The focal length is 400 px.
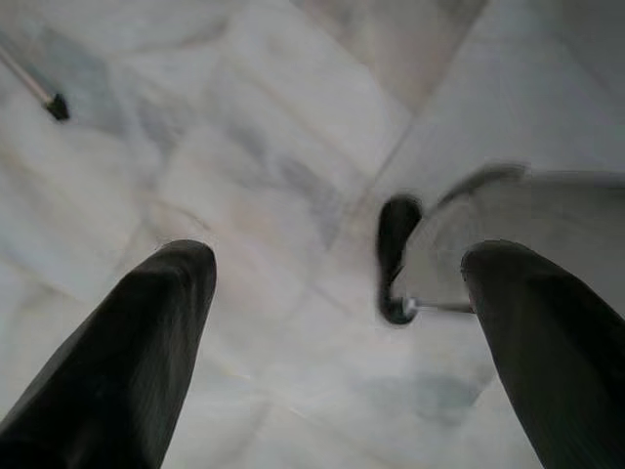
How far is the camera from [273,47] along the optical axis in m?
0.55

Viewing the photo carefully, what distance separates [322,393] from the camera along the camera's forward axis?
1.991 ft

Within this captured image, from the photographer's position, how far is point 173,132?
0.58 m

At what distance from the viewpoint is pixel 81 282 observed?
0.61 m

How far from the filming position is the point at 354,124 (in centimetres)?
56.3

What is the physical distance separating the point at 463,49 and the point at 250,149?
32.8 cm

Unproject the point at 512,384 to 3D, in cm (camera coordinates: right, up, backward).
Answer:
(4.0, -3.1, -8.1)

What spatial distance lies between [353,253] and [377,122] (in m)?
0.19

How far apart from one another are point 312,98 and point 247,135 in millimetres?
106

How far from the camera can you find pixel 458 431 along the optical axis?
60.8 centimetres

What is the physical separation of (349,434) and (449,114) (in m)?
0.50

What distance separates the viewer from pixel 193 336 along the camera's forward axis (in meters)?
0.09

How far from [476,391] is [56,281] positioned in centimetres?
66.5

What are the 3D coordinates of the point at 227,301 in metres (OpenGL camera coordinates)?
(-0.133, -0.104, -0.598)

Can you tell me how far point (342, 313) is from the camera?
23.31 inches

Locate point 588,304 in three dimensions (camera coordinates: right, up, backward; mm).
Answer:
(46, -12, -67)

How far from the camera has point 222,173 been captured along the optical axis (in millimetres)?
580

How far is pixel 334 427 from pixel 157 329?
24.49 inches
